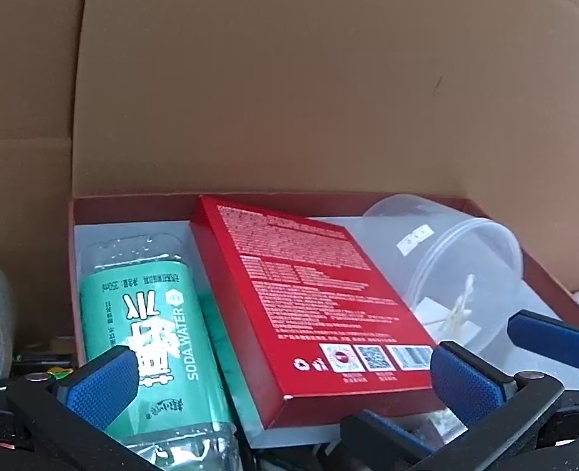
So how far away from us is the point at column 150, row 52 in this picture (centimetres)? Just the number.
20.5

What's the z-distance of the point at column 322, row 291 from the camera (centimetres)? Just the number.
22.0

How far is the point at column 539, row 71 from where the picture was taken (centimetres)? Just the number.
30.9

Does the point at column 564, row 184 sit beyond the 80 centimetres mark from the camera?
No.

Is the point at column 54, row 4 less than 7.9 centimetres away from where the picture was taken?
No.

